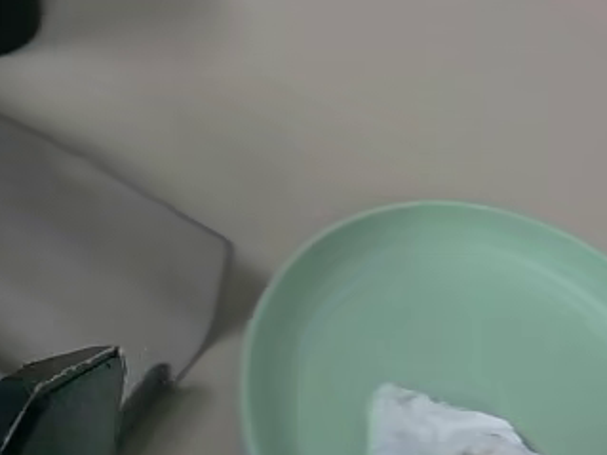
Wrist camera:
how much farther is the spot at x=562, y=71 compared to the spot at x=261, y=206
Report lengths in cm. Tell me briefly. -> Close to 10.4 cm.
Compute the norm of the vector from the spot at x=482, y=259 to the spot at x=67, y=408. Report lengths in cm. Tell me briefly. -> The distance is about 26.7 cm.
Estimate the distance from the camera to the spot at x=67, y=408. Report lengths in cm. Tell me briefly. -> I'd say 8.0 cm.
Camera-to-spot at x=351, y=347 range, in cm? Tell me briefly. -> Looks like 28.7 cm.
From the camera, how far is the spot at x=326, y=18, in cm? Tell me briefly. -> Around 43.5 cm.
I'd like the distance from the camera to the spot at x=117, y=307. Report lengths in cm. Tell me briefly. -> Somewhere near 29.1 cm.
